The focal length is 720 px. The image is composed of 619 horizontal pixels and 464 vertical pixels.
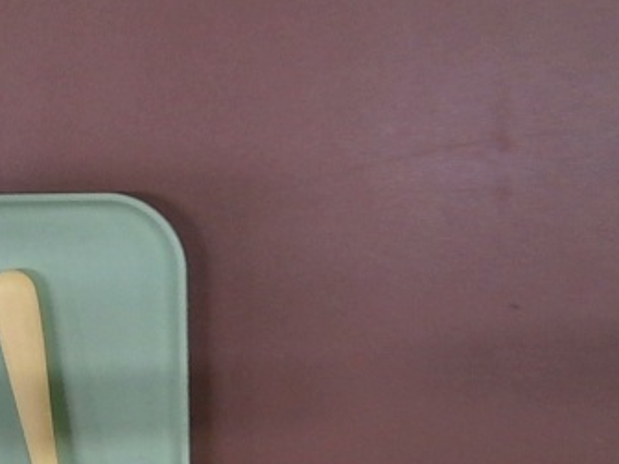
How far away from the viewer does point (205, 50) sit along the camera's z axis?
0.313 m

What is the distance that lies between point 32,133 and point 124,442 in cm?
14.8

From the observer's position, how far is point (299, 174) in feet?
1.048

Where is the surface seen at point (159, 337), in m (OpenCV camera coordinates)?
(-0.069, 0.048, 0.317)

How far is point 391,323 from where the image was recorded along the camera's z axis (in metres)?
0.327

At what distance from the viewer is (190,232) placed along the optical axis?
0.318 m

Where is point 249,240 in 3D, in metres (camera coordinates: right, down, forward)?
(-0.027, 0.004, 0.320)

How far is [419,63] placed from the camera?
1.049 feet

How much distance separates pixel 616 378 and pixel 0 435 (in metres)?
0.286

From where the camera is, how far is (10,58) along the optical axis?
0.307m

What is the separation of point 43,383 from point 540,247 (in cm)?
23.3

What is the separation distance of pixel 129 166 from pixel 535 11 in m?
0.185

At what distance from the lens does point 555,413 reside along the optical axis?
1.102 ft

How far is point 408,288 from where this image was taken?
327 millimetres

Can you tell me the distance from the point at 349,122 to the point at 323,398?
125 mm

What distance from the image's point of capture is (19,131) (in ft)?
1.013

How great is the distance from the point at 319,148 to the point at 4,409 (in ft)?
0.620

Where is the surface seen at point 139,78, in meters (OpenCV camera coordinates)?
(-0.075, -0.067, 0.311)
